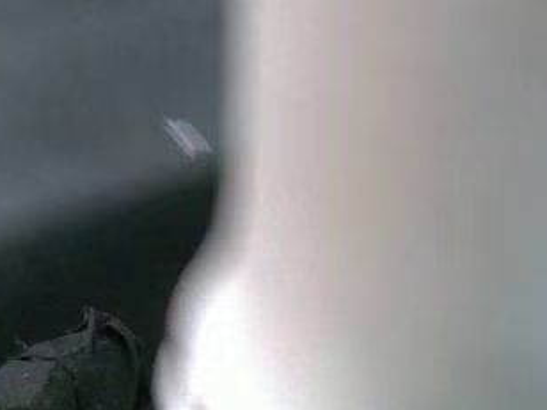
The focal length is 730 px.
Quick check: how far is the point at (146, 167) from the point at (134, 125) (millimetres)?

The point at (146, 167) and the point at (134, 125) sit about 17mm from each other.

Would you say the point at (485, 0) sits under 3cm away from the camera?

No.

